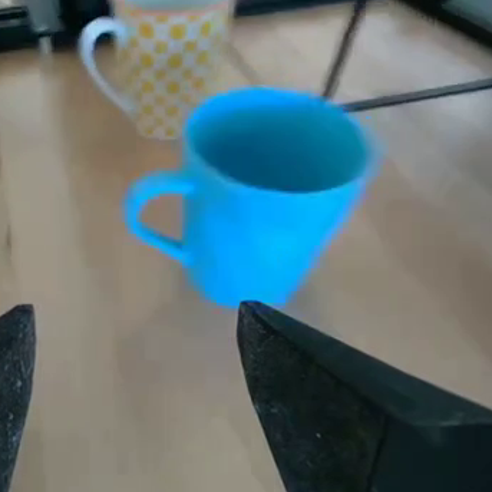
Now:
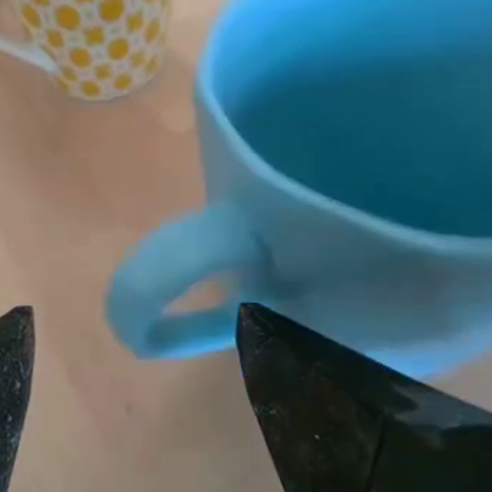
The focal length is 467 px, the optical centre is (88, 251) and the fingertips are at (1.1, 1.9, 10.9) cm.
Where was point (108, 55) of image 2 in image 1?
[165, 113]
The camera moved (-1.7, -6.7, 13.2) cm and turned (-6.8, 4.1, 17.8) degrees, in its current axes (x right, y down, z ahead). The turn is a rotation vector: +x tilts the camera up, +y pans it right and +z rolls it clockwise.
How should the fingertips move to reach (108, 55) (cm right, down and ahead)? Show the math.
Match in image 1: (165, 113)
Lens distortion: small
Without the rotation = (165, 113) rotated by (6.8, -4.1, -17.8) degrees = (78, 39)
Shift in x = 78 - 108 = -30 px
Pixels from centre = 78 - 88 = -10 px
Depth = (focal length * move right - pixels from centre * move ahead) / shift = (467 * (-1.7) - (-10) * 13.2) / (-30) = (-793.9 - (-132)) / (-30) = -661.9 / (-30) = 22.1 cm
Right of the camera = (x - centre x) * depth / focal length = (108 - 88) * 22.1 / 467 = 0.9 cm
Down from the camera = (y - centre y) * depth / focal length = (55 - 251) * 22.1 / 467 = -9.3 cm
From the fingertips = (right, down, depth) - fingertips = (0.9, -9.3, 22.1) - (1.1, 1.9, 10.9) = (-0.2, -11.2, 11.2) cm
Between the fingers? no
